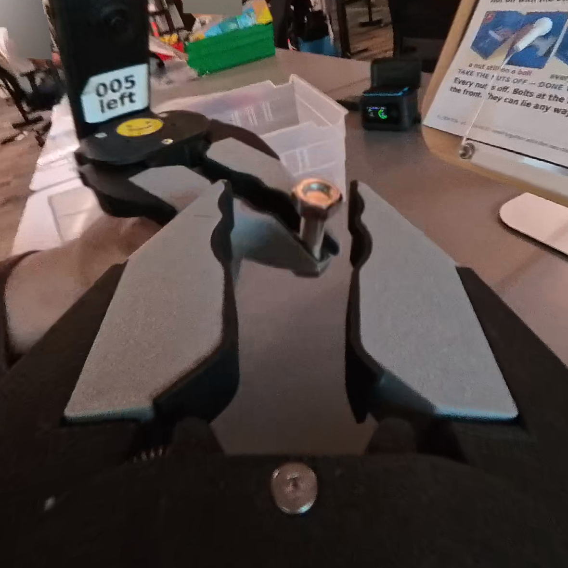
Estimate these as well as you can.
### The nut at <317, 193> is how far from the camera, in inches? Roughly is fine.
5 in

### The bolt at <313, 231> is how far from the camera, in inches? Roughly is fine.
6 in

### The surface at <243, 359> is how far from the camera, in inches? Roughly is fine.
11 in

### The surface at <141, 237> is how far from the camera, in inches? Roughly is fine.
8 in

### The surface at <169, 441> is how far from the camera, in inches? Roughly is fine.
3 in

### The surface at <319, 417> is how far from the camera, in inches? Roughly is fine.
10 in

